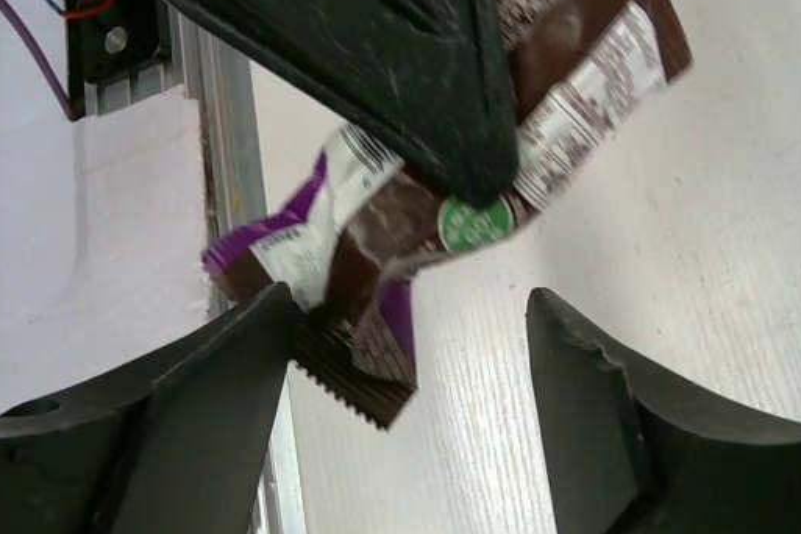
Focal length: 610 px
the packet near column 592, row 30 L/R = right
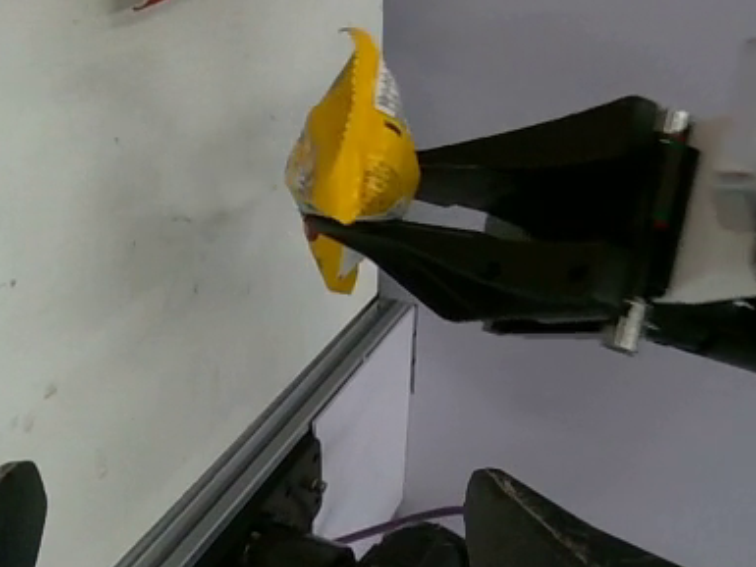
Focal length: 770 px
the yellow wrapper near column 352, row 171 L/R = right
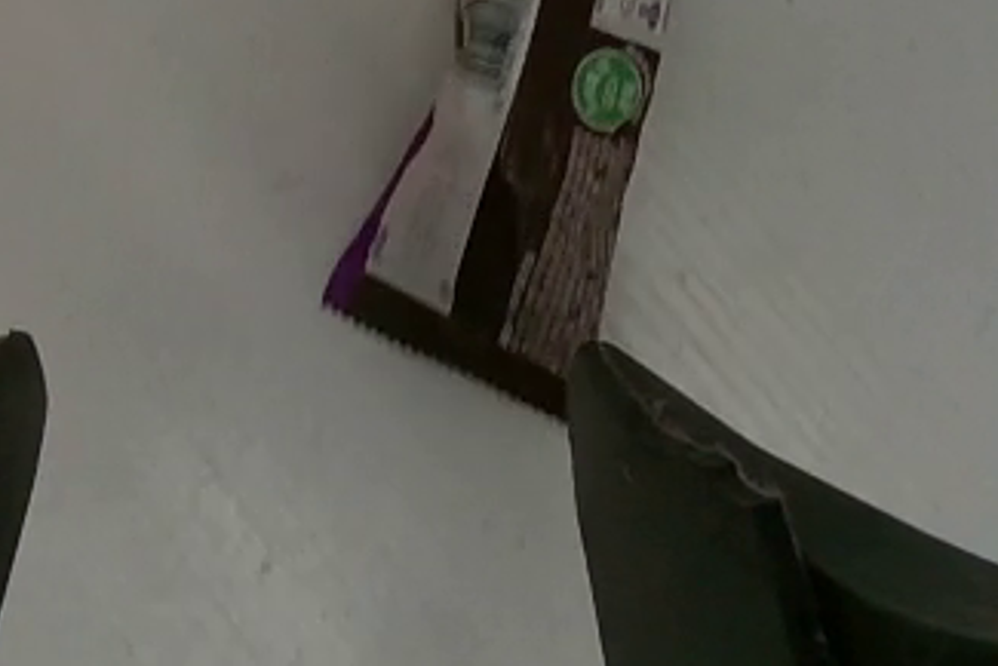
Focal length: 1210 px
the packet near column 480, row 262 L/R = right
